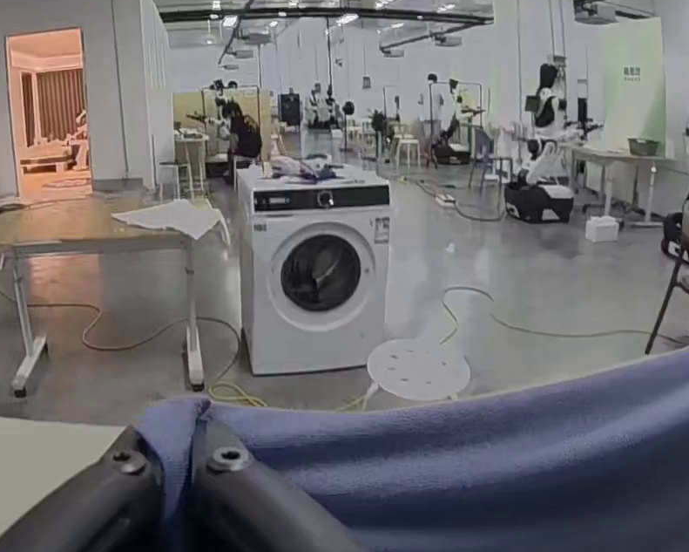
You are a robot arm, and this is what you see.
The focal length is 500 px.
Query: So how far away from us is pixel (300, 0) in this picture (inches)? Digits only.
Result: 296.9
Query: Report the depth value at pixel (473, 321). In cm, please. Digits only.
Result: 287.3
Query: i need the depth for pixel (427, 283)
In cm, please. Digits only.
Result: 340.9
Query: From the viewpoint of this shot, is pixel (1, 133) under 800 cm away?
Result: Yes
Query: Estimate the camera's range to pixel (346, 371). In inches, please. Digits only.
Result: 88.8
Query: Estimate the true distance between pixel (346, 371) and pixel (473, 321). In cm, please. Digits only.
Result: 97.5
